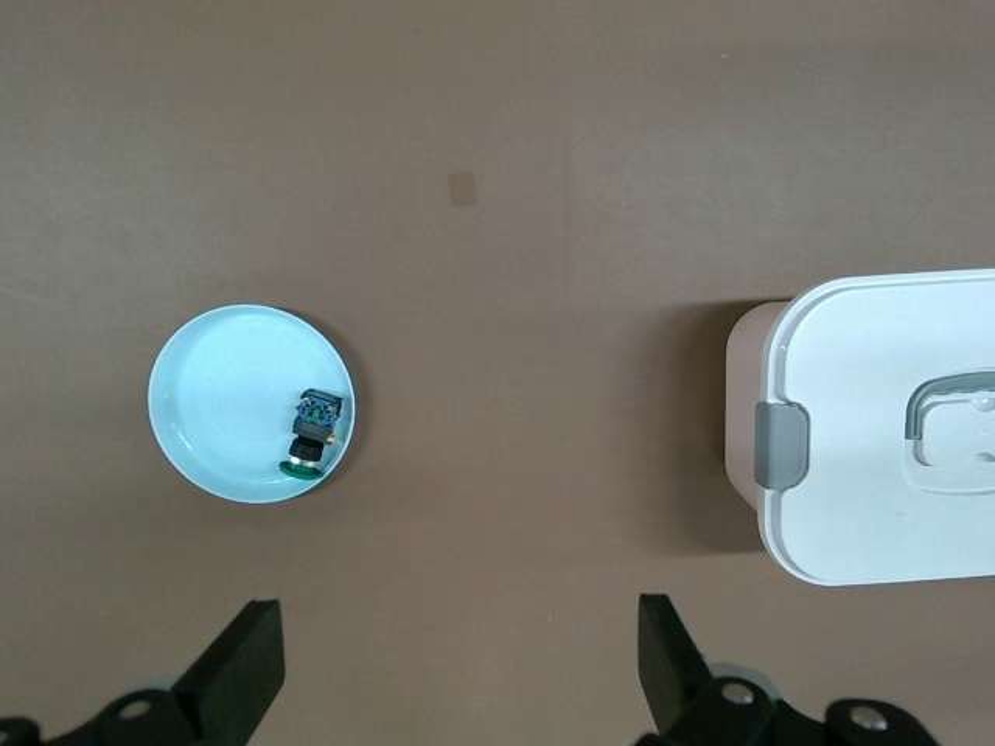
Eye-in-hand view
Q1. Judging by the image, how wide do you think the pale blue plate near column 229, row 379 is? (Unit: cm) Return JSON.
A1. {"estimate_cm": 18.5}

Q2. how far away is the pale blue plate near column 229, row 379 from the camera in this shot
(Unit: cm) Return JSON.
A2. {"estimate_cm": 56.2}

